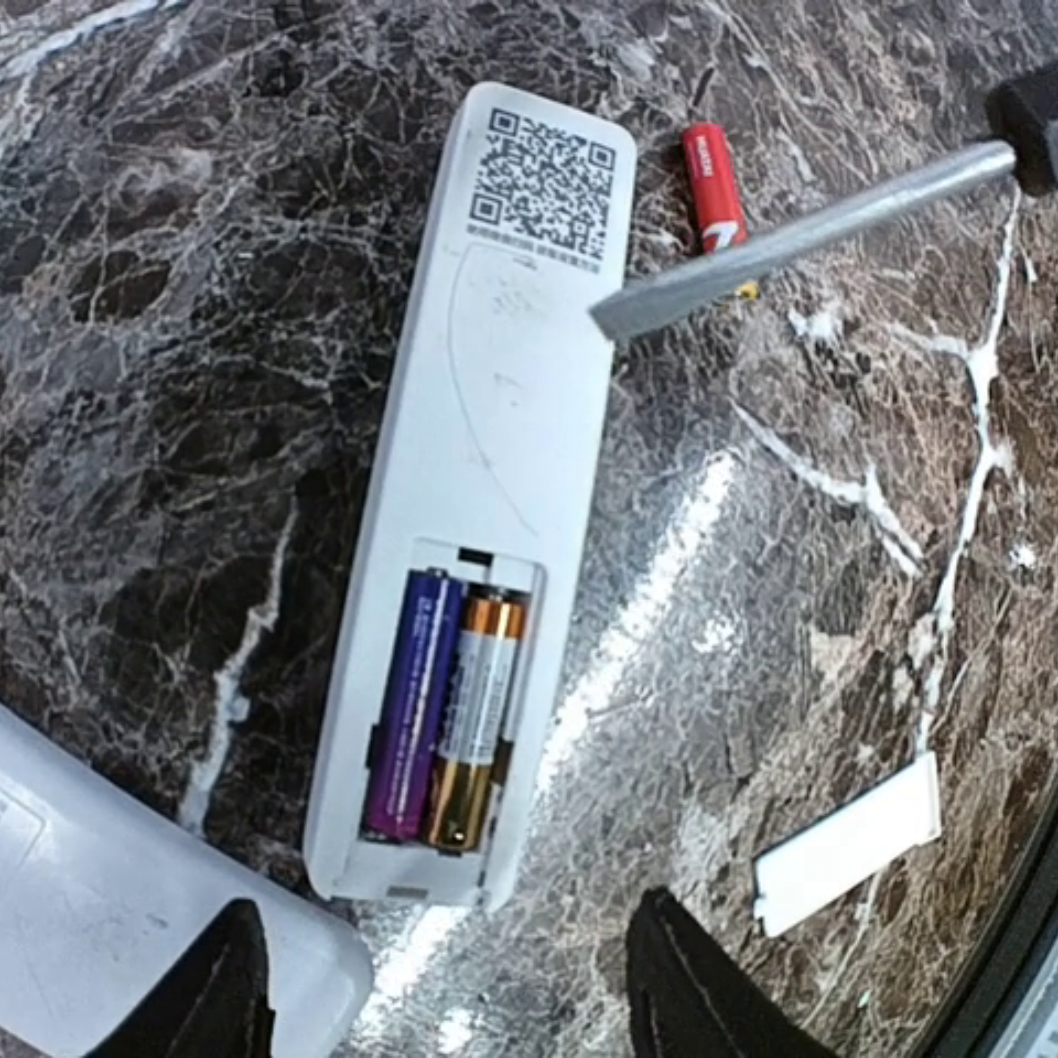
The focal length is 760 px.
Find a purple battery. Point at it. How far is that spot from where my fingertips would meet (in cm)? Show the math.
Where the fingertips would meet: at (451, 932), depth ~ 9.2 cm
Purple battery: at (430, 622), depth ~ 11.8 cm
Ahead = object depth - fingertip depth = 11.8 - 9.2 = 2.6 cm
Right of the fingertips ~ -0.3 cm
Down from the fingertips ~ -4.0 cm
Distance = sqrt(ahead**2 + right**2 + down**2) = sqrt(2.6**2 + (-0.3)**2 + (-4.0)**2) = 4.8 cm
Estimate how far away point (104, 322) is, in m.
0.128
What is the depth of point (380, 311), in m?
0.140
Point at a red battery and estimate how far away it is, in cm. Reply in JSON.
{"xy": [719, 210], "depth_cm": 15.1}
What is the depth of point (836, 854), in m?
0.157
